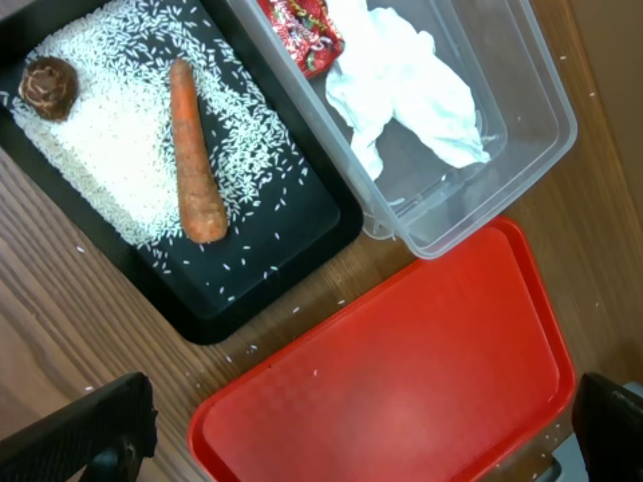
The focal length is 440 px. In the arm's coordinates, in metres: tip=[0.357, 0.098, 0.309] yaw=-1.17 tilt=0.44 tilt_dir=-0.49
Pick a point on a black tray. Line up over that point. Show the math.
Black tray: pixel (316, 226)
Spot straight below the gripper: (244, 216)
Offset right in the picture ≈ 0.067 m
Offset up in the picture ≈ -0.012 m
Picture right, in the arm's axes = (cos(yaw), sin(yaw)) = (cos(-1.17), sin(-1.17)) = (0.390, -0.921)
Picture up, in the arm's axes = (-sin(yaw), cos(yaw)) = (0.921, 0.390)
Move = offset right × picture right + offset up × picture up = 0.067 × (0.390, -0.921) + (-0.012) × (0.921, 0.390) = (0.015, -0.066) m
Goal = tip + move = (0.357, 0.098) + (0.015, -0.066) = (0.372, 0.032) m
Length of the move = √(0.015² + (-0.066)²) = 0.068 m
Lined up before the move (within 0.02 m)? 0.068 ≥ 0.02, so no
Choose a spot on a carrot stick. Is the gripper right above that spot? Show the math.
Carrot stick: pixel (202, 221)
Spot straight below the gripper: (244, 216)
Offset right in the picture ≈ -0.034 m
Offset up in the picture ≈ 0.002 m
Picture right, in the arm's axes = (cos(yaw), sin(yaw)) = (cos(-1.17), sin(-1.17)) = (0.390, -0.921)
Picture up, in the arm's axes = (-sin(yaw), cos(yaw)) = (0.921, 0.390)
Move = offset right × picture right + offset up × picture up = -0.034 × (0.390, -0.921) + 0.002 × (0.921, 0.390) = (-0.011, 0.032) m
Goal = tip + move = (0.357, 0.098) + (-0.011, 0.032) = (0.346, 0.130) m
Length of the move = √((-0.011)² + 0.032²) = 0.034 m
Lined up (within 0.02 m)? 0.034 ≥ 0.02, so no
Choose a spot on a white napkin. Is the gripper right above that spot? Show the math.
White napkin: pixel (390, 81)
Spot straight below the gripper: (244, 216)
Offset right in the picture ≈ 0.123 m
Offset up in the picture ≈ 0.119 m
Picture right, in the arm's axes = (cos(yaw), sin(yaw)) = (cos(-1.17), sin(-1.17)) = (0.390, -0.921)
Picture up, in the arm's axes = (-sin(yaw), cos(yaw)) = (0.921, 0.390)
Move = offset right × picture right + offset up × picture up = 0.123 × (0.390, -0.921) + 0.119 × (0.921, 0.390) = (0.158, -0.067) m
Goal = tip + move = (0.357, 0.098) + (0.158, -0.067) = (0.515, 0.031) m
Length of the move = √(0.158² + (-0.067)²) = 0.172 m
Lined up (within 0.02 m)? 0.172 ≥ 0.02, so no
